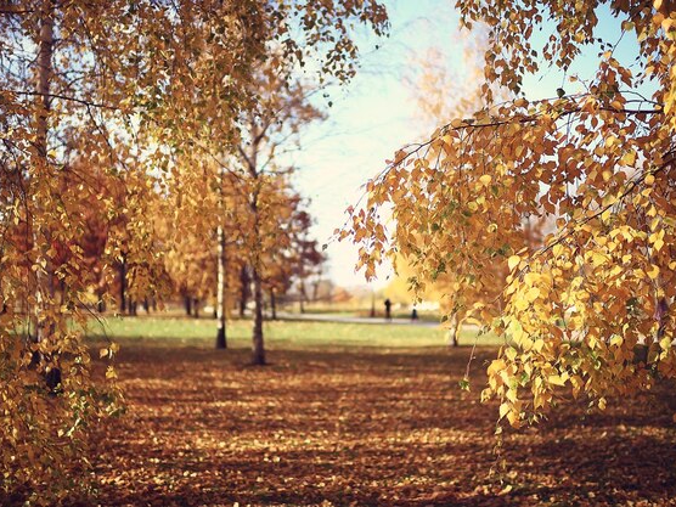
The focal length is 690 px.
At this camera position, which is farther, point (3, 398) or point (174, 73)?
point (174, 73)

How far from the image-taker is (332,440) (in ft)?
27.9

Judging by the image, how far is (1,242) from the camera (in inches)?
152

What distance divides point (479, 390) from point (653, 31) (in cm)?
1044

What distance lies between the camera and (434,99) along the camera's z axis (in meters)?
18.8

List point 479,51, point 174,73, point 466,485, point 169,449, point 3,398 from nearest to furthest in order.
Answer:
1. point 3,398
2. point 174,73
3. point 466,485
4. point 169,449
5. point 479,51

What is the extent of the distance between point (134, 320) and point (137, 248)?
105ft

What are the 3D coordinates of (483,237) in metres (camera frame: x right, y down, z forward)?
(0.92, -0.10, 4.35)

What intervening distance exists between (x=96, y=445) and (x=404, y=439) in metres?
3.68

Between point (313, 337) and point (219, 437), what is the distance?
1885 cm

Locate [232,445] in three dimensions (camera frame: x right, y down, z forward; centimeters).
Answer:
(-124, 226, 808)

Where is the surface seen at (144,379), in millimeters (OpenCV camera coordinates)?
(-3740, 2439, 13226)

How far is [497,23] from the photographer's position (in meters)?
5.70

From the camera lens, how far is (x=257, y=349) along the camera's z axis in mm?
16090

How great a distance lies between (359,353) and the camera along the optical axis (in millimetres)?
20352

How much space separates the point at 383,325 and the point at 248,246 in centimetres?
3115

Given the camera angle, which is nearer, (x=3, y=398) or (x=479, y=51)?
(x=3, y=398)

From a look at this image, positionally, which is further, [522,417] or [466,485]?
[466,485]

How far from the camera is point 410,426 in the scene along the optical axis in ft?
31.4

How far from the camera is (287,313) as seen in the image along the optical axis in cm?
5627

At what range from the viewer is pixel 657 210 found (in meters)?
3.62

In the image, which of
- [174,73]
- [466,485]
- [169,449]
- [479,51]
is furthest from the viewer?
[479,51]

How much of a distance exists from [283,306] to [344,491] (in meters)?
55.8
